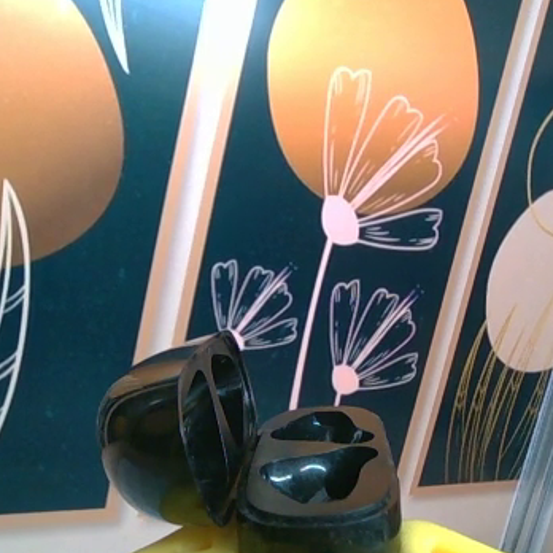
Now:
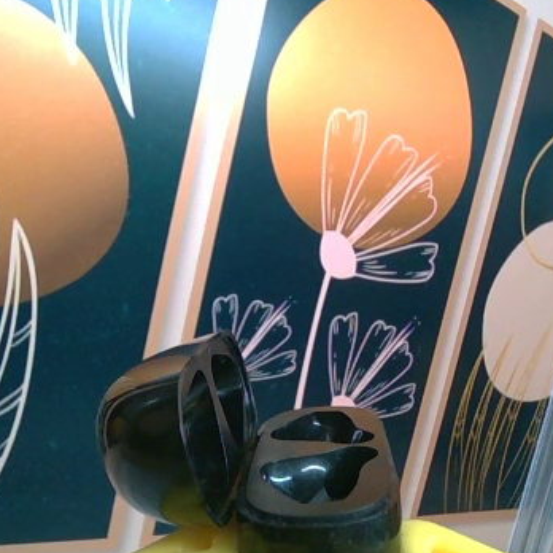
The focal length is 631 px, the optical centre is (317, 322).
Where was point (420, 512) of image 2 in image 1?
[421, 484]
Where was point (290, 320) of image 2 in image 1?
[290, 287]
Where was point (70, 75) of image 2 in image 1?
[61, 27]
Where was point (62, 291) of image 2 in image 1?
[56, 255]
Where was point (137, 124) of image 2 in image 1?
[132, 81]
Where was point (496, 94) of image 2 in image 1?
[504, 54]
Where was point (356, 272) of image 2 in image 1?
[359, 238]
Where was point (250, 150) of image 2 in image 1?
[250, 110]
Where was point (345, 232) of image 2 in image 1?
[348, 197]
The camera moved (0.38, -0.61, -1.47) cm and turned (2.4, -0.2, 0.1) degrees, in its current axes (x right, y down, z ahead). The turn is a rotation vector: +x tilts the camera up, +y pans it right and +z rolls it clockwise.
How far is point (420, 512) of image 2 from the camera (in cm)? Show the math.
In image 1: (421, 484)
Lens distortion: small
Corrected for the turn = (421, 484) rotated by (-2.4, 0.2, -0.1) degrees = (425, 512)
Disparity in x = 425 - 420 = 5 px, too small to triangulate
Depth by eye ~ 80.0 cm
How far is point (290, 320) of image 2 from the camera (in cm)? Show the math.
In image 1: (290, 287)
Lens distortion: small
Corrected for the turn = (290, 287) rotated by (-2.4, 0.2, -0.1) degrees = (292, 314)
Disparity in y = 314 - 320 = -6 px, too small to triangulate
Depth by eye ~ 62.9 cm
